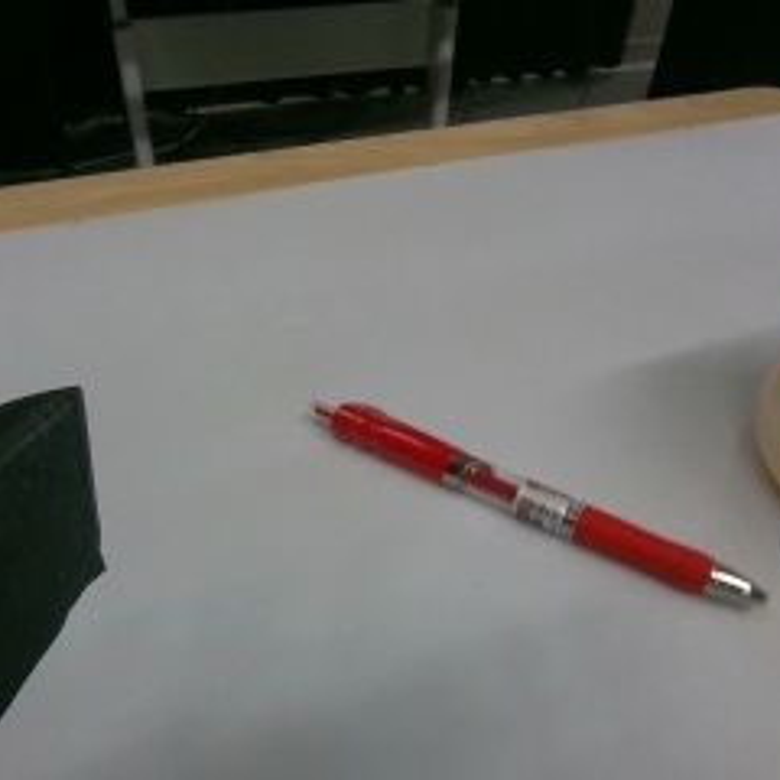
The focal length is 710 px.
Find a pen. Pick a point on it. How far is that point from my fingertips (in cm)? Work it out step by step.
Where the fingertips would meet: at (434, 437), depth ≈ 11.4 cm
Pen: at (375, 430), depth ≈ 23.7 cm
Ahead = object depth - fingertip depth = 23.7 - 11.4 = 12.3 cm
Right of the fingertips ≈ -0.9 cm
Down from the fingertips ≈ 0.6 cm
Straight-line distance = √(ahead² + right² + down²) = √(12.3² + (-0.9)² + 0.6²) = 12.3 cm
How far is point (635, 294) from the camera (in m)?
0.323
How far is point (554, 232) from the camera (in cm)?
36.5
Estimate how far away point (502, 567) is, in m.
0.208
